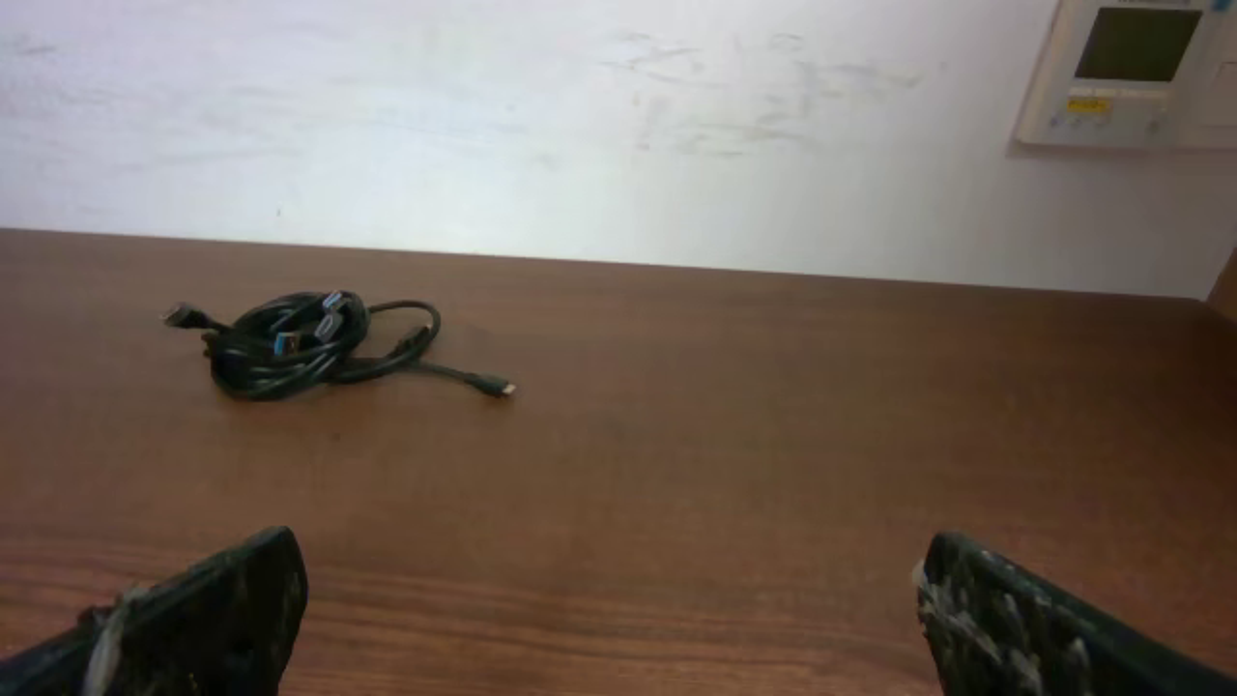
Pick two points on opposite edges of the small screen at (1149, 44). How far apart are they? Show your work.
Real size ~ 7.7 cm
Opposite edges: (1086, 42), (1187, 46)
Apparent size = sqrt((1187 - 1086)**2 + (46 - 42)**2) = 101 px
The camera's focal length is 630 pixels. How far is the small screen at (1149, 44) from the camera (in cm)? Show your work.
Depth = focal length * real size / apparent size = 630 * 7.7 / 101 = 48.0 cm
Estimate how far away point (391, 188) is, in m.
0.60
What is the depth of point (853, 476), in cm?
36.9
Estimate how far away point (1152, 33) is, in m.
0.49
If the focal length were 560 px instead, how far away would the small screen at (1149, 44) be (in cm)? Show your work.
Depth = focal length * real size / apparent size = 560 * 7.7 / 101 = 42.7 cm
